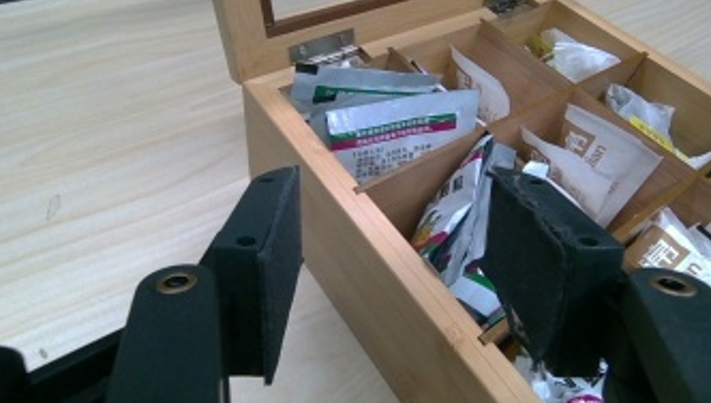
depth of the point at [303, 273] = 23.9 centimetres
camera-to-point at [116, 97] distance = 30.2 centimetres
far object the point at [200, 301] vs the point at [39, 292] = the point at [39, 292]
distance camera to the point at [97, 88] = 30.5 centimetres
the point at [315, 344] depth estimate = 21.7 centimetres
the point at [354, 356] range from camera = 21.6 centimetres
